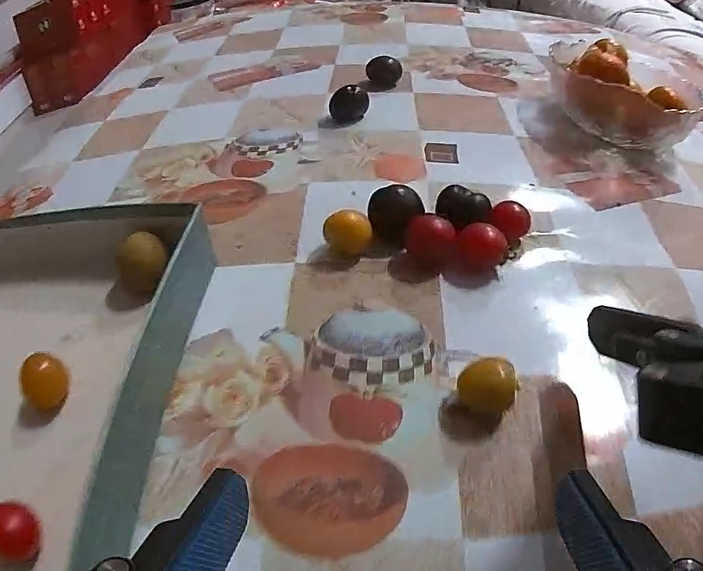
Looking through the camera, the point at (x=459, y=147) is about 28.6 cm away.
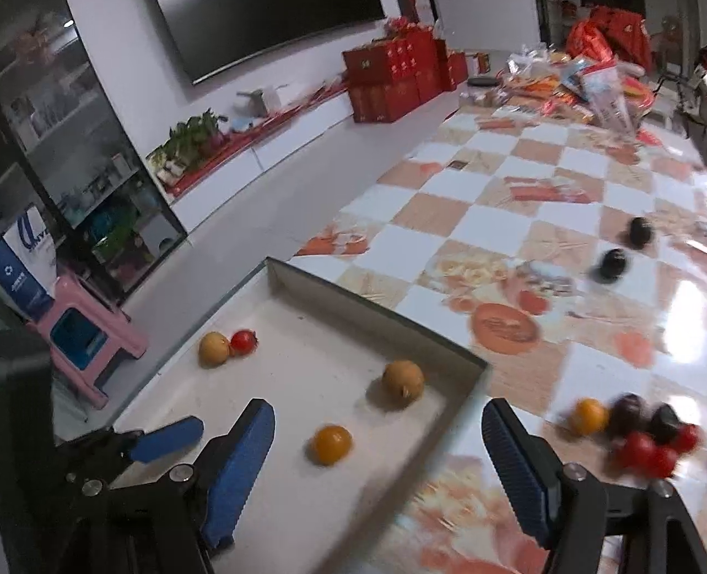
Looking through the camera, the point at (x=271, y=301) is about 29.8 cm away.
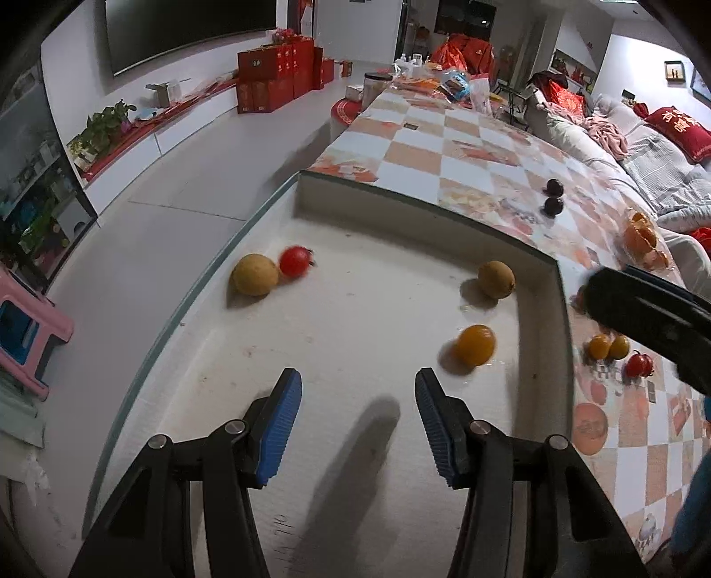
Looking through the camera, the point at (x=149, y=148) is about 105.9 cm away.
